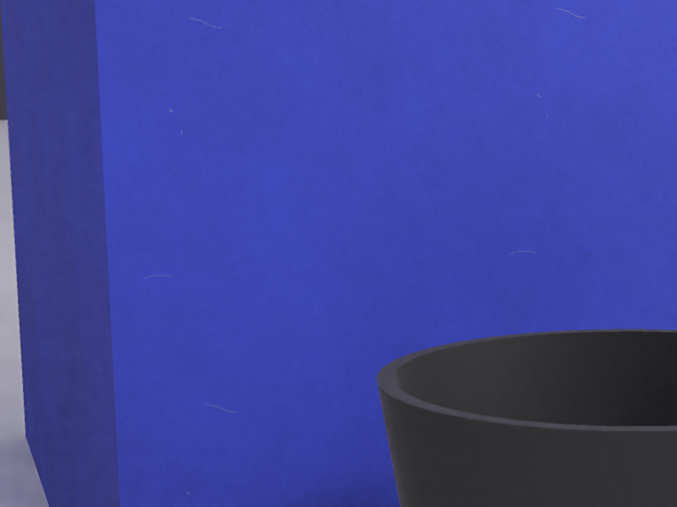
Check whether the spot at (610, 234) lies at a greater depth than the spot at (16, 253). no
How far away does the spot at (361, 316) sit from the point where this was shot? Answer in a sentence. I'd estimate 338 millimetres.
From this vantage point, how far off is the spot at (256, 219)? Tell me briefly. Estimated at 330 millimetres.
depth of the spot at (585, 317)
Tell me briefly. Close to 352 millimetres.
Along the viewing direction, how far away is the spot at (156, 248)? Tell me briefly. Estimated at 325 millimetres.
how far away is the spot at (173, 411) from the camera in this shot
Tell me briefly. Maybe 330 millimetres.
